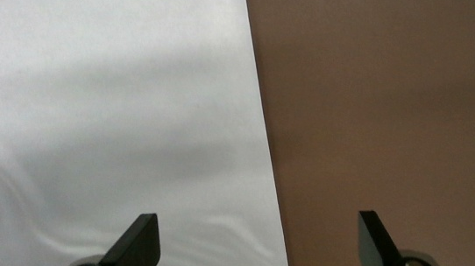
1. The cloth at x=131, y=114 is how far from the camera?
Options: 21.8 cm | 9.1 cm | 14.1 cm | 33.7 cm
33.7 cm
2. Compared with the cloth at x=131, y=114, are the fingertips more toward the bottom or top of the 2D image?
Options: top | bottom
bottom
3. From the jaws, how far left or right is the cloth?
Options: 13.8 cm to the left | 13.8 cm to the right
13.8 cm to the left
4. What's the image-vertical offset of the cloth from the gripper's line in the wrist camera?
1.9 cm up
